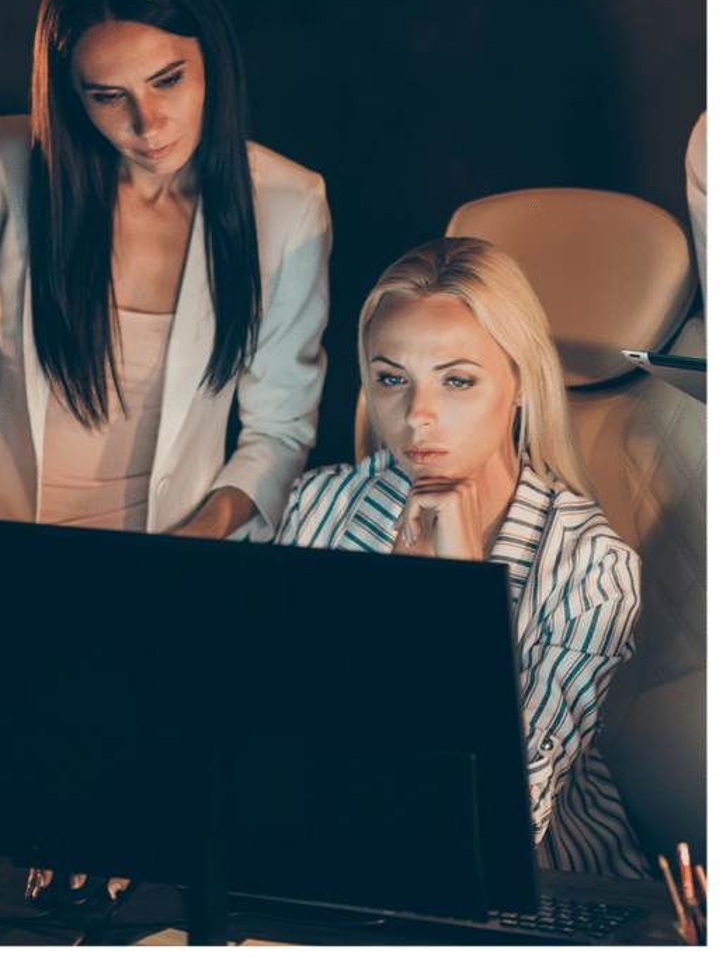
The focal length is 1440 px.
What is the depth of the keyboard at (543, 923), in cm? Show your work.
Edge pixels: (448, 925), (647, 911)
True span across the view ≈ 32.6 cm
Apparent span = √((647 − 448)² + (925 − 911)²) = 199 px
Depth = focal length × true span / apparent span = 1440 × 32.6 / 199 = 235.9 cm
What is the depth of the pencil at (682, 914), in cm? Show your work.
Edge pixels: (664, 857), (690, 945)
True span across the view ≈ 16.4 cm
Apparent span = √((690 − 664)² + (945 − 857)²) = 92 px
Depth = focal length × true span / apparent span = 1440 × 16.4 / 92 = 256.7 cm
